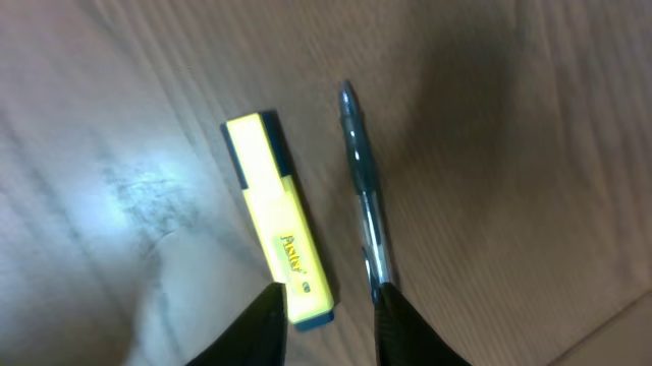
Question: Quick one: fingertip distance to the yellow highlighter at (280, 218)? (Unit: centimetres)
Answer: 7.4cm.

Question: How far are the fingers' ends from the dark pen at (366, 204)? (Unit: centimetres)
Answer: 9.0cm.

